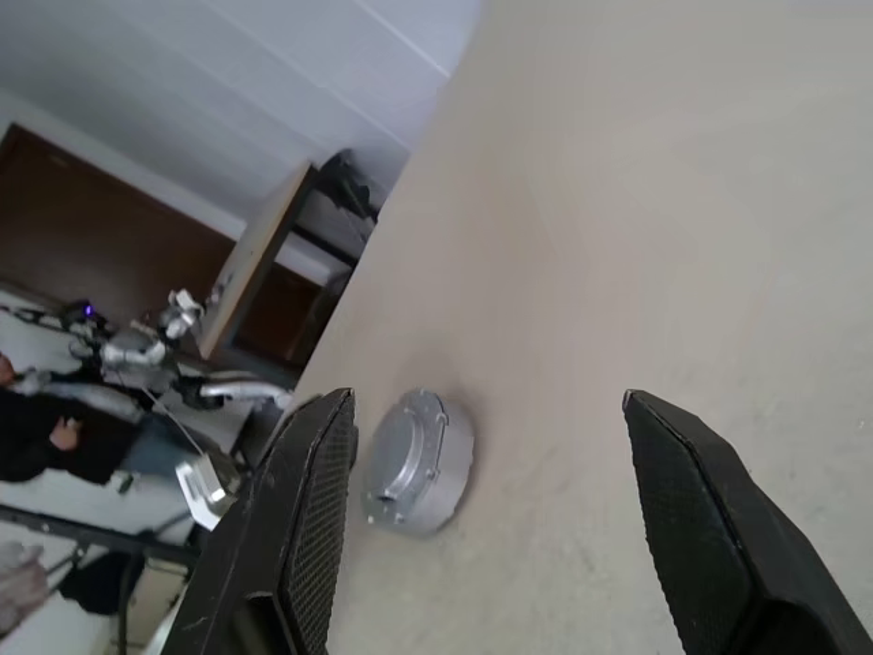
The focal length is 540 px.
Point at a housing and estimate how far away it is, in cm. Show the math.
Location: (416, 463)
Opposite edges: (398, 530), (439, 396)
Size in pixels = sqrt((439 - 398)^2 + (530 - 396)^2) = 140 px
True size: about 8.2 cm
Distance = focal length * true size / size in pixels = 540 * 8.2 / 140 = 31.6 cm
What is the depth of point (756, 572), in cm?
6.4
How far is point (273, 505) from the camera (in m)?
0.07
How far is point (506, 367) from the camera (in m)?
0.33
